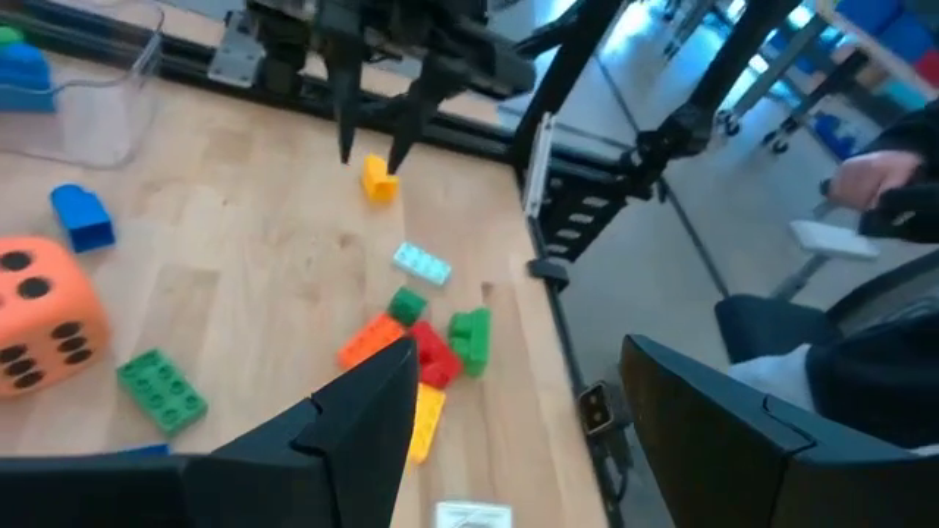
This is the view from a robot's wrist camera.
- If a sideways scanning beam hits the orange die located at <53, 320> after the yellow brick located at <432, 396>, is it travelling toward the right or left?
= left
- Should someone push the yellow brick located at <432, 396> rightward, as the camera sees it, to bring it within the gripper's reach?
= yes
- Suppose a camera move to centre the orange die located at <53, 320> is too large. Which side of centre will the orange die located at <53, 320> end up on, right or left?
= right
